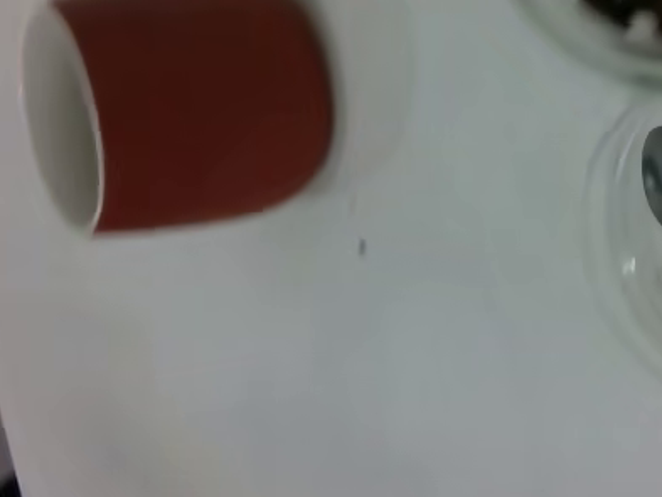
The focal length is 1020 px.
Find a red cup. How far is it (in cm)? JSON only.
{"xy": [177, 96], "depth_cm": 33.7}
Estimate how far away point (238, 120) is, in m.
0.35
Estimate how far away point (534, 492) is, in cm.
33.6
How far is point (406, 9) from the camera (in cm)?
33.7
